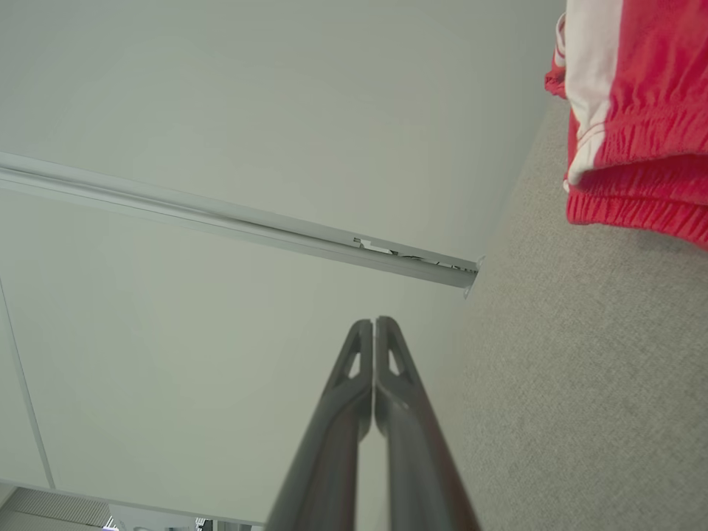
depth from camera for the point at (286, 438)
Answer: about 99 centimetres
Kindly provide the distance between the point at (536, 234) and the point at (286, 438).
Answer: about 92 centimetres
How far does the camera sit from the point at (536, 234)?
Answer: about 30 centimetres
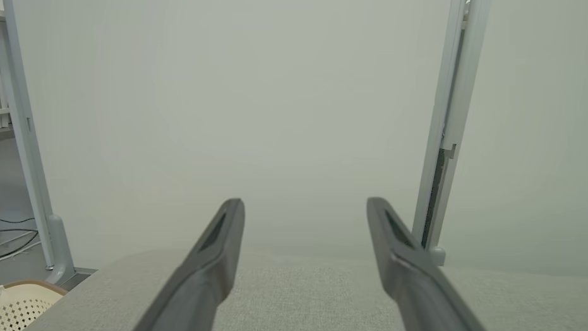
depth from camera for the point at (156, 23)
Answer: about 72 centimetres
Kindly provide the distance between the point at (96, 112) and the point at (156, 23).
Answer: about 27 centimetres
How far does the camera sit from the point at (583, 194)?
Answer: about 67 centimetres
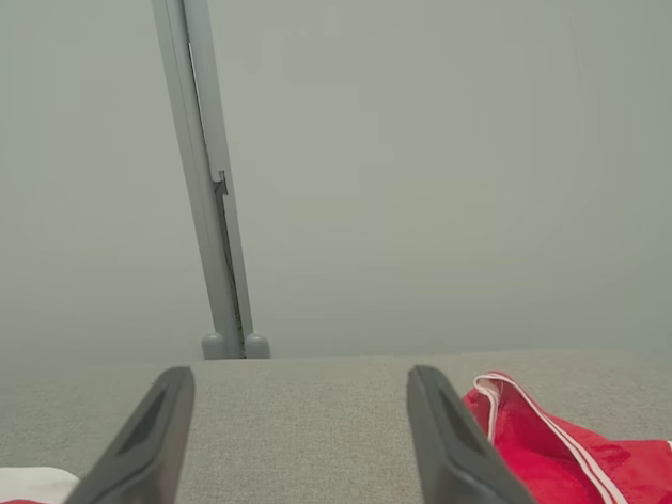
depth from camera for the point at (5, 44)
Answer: about 73 centimetres
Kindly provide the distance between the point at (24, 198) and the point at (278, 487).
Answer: about 69 centimetres
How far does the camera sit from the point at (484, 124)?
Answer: about 74 centimetres
